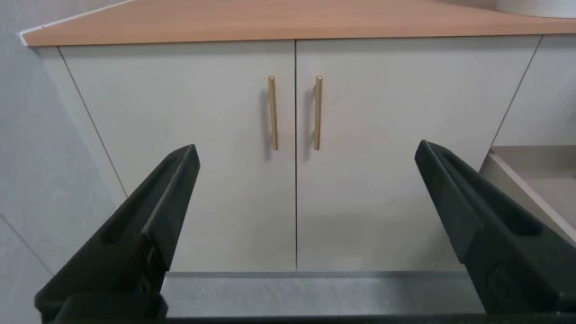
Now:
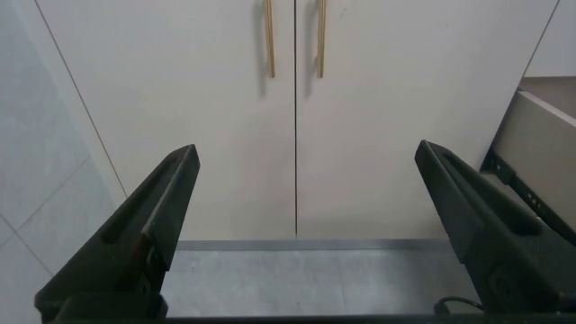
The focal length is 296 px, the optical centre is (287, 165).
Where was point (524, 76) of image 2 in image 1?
[492, 144]
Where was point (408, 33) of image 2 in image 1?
[392, 114]
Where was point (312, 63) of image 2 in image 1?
[311, 135]
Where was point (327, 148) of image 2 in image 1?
[323, 199]
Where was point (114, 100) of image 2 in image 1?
[138, 162]
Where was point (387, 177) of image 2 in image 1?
[377, 221]
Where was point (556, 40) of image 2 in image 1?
[517, 118]
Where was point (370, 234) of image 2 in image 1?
[362, 266]
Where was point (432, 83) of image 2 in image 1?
[414, 150]
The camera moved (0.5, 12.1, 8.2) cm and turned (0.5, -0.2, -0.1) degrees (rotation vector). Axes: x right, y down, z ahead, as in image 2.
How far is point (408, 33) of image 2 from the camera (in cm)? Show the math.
Match in image 1: (392, 114)
Lens distortion: small
Corrected for the turn = (392, 114) rotated by (-0.5, 0.2, 0.1) degrees = (393, 117)
Parallax in y = 117 − 33 = 84 px
Pixels from centre = 117 − 165 = -48 px
Depth = (focal length × move down − pixels from centre × move ahead) / parallax = (296 × 12.1 − (-48) × 8.2) / 84 = (3581.6 − (-393.6)) / 84 = 3975.2 / 84 = 47.3 cm
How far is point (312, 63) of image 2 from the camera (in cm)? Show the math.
Match in image 1: (311, 135)
Lens distortion: small
Corrected for the turn = (311, 135) rotated by (-0.5, 0.2, 0.1) degrees = (312, 138)
Parallax in y = 138 − 63 = 75 px
Pixels from centre = 138 − 165 = -27 px
Depth = (focal length × move down − pixels from centre × move ahead) / parallax = (296 × 12.1 − (-27) × 8.2) / 75 = (3581.6 − (-221.4)) / 75 = 3803 / 75 = 50.7 cm
